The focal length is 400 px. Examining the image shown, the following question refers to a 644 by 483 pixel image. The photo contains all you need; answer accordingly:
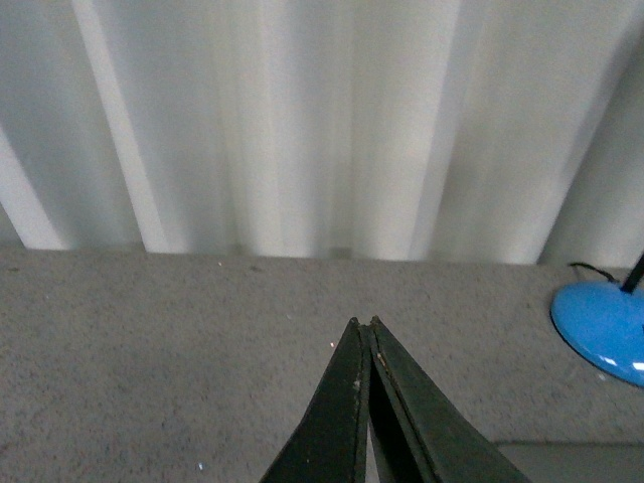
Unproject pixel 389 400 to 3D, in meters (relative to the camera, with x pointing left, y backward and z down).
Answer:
(-0.013, -0.073, 0.028)

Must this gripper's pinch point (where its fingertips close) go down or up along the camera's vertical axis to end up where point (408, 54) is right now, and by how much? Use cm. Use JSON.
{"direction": "up", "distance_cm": 19.8}

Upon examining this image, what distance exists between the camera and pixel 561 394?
353 mm

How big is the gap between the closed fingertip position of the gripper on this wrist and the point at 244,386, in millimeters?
275

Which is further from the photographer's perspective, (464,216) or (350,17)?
(464,216)

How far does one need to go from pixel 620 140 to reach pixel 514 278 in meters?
0.184

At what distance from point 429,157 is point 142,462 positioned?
1.207ft

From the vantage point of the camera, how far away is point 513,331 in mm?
415

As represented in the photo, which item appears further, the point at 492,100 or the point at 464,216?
the point at 464,216

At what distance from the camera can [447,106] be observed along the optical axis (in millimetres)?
381

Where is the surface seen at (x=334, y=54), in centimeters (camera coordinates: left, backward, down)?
(-1.2, -37.1, -17.9)

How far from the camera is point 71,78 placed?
1.311ft

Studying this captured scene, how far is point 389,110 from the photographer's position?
0.401m

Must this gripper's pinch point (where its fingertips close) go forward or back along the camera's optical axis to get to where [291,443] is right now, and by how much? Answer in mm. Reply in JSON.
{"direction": "back", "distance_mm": 40}

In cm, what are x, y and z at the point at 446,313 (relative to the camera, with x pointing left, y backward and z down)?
(-13.5, -43.3, 7.1)

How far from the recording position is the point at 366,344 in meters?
0.086

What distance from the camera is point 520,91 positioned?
1.298 feet

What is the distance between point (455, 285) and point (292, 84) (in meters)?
0.288

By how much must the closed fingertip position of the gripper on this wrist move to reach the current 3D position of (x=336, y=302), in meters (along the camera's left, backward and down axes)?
(-0.008, -0.340, 0.039)

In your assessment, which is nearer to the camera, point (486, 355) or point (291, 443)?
point (291, 443)

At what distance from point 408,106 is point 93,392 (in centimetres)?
38.5

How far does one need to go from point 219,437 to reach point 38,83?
38.3 centimetres

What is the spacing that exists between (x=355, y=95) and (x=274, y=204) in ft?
0.475

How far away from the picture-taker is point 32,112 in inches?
16.14

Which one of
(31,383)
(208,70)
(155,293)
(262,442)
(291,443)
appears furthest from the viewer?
(155,293)

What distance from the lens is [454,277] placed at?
0.486 metres

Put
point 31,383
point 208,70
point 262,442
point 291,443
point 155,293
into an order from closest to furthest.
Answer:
point 291,443, point 262,442, point 31,383, point 208,70, point 155,293
